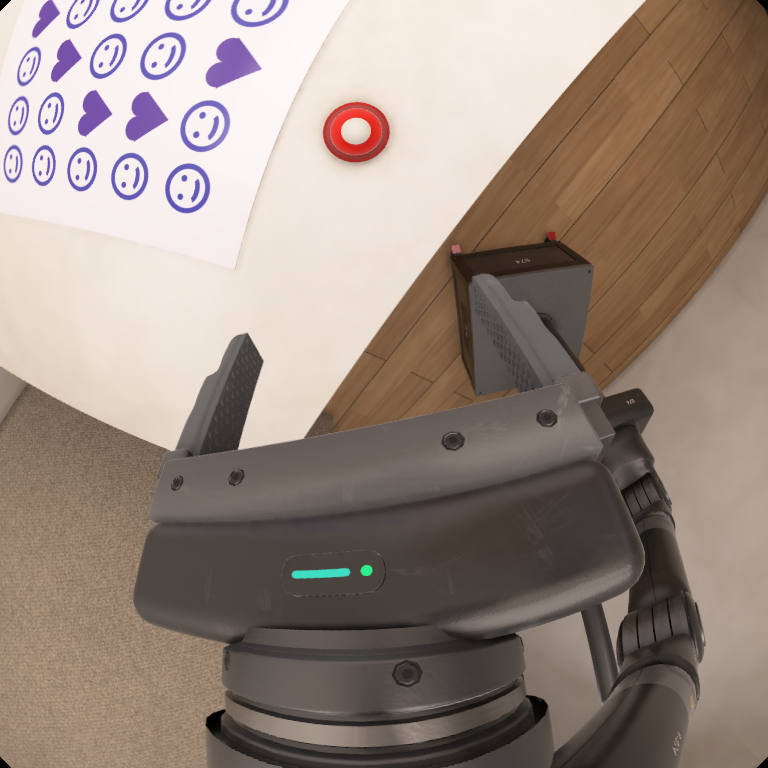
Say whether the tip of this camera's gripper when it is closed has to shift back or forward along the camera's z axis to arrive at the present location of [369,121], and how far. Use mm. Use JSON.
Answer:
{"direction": "forward", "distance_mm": 118}

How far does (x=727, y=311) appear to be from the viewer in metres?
1.03

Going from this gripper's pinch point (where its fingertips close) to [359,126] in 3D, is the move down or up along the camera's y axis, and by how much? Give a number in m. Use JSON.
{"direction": "up", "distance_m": 0.241}

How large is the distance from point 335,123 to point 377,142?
5.3cm

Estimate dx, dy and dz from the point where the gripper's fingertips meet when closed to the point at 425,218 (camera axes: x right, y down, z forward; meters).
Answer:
(0.067, -0.190, 0.239)

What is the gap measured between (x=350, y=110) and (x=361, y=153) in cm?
5.5

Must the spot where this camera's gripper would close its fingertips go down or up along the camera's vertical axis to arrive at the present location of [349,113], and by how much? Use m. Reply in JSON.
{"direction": "up", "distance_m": 0.265}

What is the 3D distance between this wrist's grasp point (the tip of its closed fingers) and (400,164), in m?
0.31

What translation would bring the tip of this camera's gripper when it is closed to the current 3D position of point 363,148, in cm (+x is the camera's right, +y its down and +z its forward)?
(-1.1, -23.3, 14.3)

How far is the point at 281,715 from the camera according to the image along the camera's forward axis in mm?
26

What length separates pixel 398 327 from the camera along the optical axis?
135.8 centimetres

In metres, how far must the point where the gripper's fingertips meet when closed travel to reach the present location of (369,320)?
0.35

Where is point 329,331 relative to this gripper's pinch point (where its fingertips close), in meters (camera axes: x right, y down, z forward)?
(-0.075, -0.053, 0.353)

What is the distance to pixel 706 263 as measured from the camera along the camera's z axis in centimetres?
110.2

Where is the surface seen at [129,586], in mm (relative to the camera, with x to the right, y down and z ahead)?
(-801, 637, 645)

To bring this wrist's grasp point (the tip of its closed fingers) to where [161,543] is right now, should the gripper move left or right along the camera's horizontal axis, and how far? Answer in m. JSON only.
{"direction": "left", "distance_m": 0.041}

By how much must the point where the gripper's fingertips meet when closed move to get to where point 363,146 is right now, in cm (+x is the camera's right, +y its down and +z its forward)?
(-1.1, -23.3, 14.0)

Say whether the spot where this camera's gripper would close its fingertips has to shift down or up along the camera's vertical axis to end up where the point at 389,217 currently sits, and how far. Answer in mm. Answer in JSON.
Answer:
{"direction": "up", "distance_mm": 189}

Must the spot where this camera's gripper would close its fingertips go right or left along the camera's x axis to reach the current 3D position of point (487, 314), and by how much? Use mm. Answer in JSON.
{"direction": "right", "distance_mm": 55}

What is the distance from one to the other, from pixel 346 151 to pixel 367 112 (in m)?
0.05
